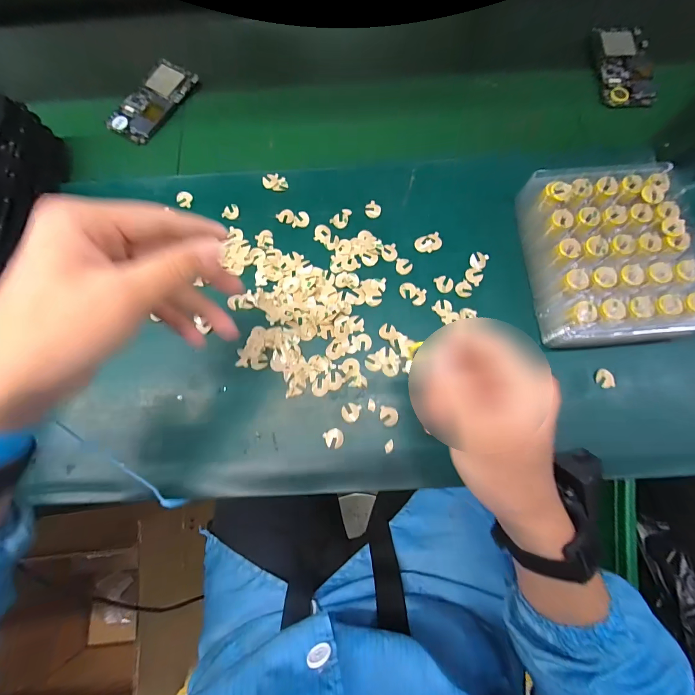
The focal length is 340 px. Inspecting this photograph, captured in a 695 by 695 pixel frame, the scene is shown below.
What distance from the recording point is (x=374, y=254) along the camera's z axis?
1.212 feet

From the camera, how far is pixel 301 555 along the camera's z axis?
0.431 metres

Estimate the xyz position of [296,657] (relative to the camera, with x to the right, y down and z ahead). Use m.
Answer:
(-0.040, 0.245, 0.271)

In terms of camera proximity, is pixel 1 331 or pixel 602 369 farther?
pixel 602 369

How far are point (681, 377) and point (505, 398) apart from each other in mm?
256

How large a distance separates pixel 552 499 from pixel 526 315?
0.180 metres

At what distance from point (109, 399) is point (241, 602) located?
0.289 meters

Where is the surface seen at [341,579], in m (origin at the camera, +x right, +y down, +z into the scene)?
(-0.007, 0.282, 0.416)

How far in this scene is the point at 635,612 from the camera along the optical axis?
25.2cm

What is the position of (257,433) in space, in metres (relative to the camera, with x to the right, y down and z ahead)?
(-0.088, 0.084, 0.335)

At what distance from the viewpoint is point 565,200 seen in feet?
1.059

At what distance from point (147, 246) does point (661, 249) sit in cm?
42.0

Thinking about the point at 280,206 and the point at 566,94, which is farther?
the point at 566,94

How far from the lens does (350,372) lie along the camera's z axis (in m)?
0.344

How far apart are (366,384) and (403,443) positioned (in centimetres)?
6.6

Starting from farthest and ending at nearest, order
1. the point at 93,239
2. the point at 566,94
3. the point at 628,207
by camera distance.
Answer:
the point at 566,94 → the point at 628,207 → the point at 93,239

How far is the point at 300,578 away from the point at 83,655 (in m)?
0.772

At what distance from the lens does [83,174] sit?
40.6 cm

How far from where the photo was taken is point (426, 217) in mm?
378

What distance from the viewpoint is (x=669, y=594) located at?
39.7 cm

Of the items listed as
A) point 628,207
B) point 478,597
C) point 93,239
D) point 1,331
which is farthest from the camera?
point 478,597

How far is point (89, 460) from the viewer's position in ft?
1.094

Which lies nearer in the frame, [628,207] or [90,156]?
[628,207]
